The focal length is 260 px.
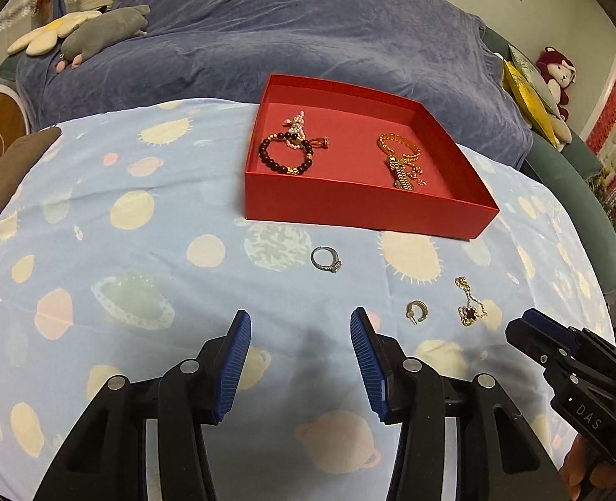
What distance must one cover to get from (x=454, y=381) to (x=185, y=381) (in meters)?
0.09

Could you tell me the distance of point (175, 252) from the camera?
0.17 m

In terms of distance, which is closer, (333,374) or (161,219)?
(333,374)

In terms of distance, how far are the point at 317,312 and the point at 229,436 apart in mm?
99

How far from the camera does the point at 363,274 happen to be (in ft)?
0.64

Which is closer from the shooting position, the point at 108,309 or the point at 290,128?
the point at 108,309

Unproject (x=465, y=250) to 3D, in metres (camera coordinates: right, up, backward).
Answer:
(0.165, 0.000, -0.236)

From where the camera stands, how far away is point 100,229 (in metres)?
0.17

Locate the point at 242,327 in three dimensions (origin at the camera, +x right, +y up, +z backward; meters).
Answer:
(-0.028, -0.033, -0.105)

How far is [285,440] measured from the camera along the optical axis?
0.12 metres

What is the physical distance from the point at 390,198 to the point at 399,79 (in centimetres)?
73.4

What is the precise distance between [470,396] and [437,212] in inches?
6.90

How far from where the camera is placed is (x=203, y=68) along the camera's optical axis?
0.58 metres

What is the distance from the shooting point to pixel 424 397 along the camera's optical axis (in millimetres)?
61

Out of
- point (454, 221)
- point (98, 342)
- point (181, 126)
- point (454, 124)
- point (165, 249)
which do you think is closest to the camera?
point (98, 342)

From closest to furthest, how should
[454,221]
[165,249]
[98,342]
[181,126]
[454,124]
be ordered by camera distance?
1. [98,342]
2. [165,249]
3. [454,221]
4. [181,126]
5. [454,124]

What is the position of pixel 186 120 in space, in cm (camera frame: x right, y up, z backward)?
(-15.6, 16.8, -27.7)

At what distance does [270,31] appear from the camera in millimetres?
714

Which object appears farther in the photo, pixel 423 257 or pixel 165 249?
pixel 423 257

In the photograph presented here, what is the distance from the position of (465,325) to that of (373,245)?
10.8 centimetres

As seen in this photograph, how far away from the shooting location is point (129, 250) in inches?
6.56

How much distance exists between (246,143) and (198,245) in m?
0.14

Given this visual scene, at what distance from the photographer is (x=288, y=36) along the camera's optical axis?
0.67m
